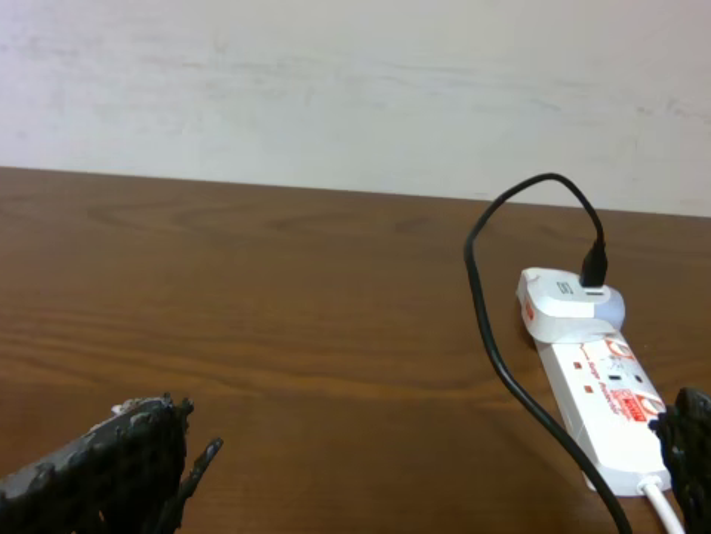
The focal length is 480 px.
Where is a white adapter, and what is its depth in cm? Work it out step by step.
Pixel: (608, 399)
Opposite edges: (557, 270), (645, 492)
Size in pixels = sqrt((645 - 557)^2 + (492 - 270)^2) = 239 px
Actual size ≈ 15.8 cm
Depth = focal length * actual size / size in pixels = 480 * 15.8 / 239 = 31.7 cm
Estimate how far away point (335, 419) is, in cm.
30.4
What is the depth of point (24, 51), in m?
0.535
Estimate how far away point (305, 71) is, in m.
0.550
